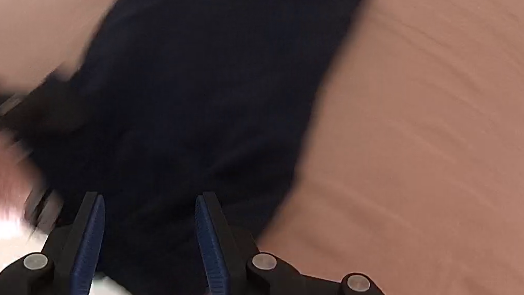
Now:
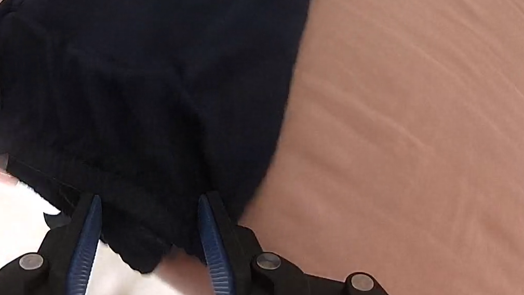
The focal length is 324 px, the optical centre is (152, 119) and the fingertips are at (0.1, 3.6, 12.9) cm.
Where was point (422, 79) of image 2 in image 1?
[416, 167]
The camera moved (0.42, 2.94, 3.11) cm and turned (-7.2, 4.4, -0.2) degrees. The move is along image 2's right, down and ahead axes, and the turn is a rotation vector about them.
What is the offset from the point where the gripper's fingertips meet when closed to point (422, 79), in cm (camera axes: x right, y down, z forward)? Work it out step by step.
Match in image 1: (416, 167)
Lens distortion: large, but it mostly cancels out here
Corrected for the turn = (416, 167) rotated by (7.2, -4.4, 0.2) degrees = (374, 125)
Shift in x = 374 − 422 = -48 px
Pixels from centre = 374 − 152 = 222 px
Depth = (focal length × move right − pixels from centre × move ahead) / shift = (324 × 0.42 − 222 × 3.11) / (-48) = (136.08 − 690.42) / (-48) = -554.34 / (-48) = 11.5 cm
Right of the camera ≈ 13.1 cm
Down from the camera ≈ -2.0 cm
Offset = (right, down, depth) − fingertips = (13.1, -2.0, 11.5) − (0.1, 3.6, 12.9) = (13.0, -5.6, -1.4) cm
Would the fingertips close on that exact spot? no
